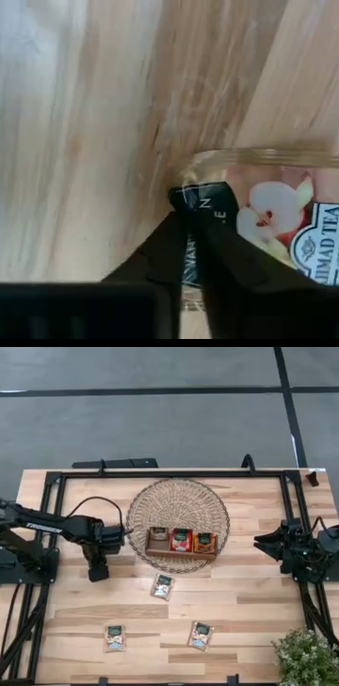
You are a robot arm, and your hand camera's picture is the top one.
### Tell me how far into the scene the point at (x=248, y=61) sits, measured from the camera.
about 8.2 cm

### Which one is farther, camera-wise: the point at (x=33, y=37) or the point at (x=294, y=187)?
the point at (x=294, y=187)

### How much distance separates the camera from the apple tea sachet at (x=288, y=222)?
about 9.8 cm

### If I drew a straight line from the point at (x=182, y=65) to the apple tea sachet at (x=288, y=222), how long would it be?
about 5.9 cm

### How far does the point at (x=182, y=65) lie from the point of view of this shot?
about 7.9 cm

